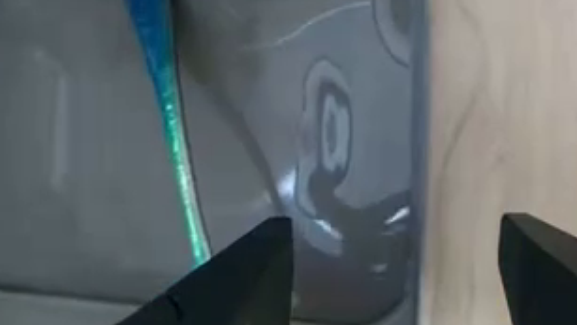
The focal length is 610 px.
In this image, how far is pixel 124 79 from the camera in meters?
0.221

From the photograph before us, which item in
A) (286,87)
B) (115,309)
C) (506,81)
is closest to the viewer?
(506,81)

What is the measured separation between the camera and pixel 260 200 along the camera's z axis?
20.6 cm

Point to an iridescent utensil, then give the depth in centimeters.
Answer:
(166, 106), 21.1 centimeters

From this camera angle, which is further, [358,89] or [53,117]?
[53,117]

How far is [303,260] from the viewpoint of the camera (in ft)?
0.664

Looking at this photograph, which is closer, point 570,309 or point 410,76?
point 570,309

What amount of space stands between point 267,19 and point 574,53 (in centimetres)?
9.8

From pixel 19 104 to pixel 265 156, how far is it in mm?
101

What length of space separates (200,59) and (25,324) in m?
0.120

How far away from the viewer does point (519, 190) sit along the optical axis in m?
0.179

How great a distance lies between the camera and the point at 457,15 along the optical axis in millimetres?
184

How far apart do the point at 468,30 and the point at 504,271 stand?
10.1 cm

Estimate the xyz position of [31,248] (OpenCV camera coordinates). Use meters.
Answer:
(-0.096, 0.032, 0.237)

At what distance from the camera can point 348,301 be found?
0.649ft

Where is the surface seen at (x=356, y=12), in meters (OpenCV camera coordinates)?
(0.022, -0.049, 0.194)

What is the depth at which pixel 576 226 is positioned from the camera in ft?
0.572

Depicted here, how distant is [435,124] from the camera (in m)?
0.187
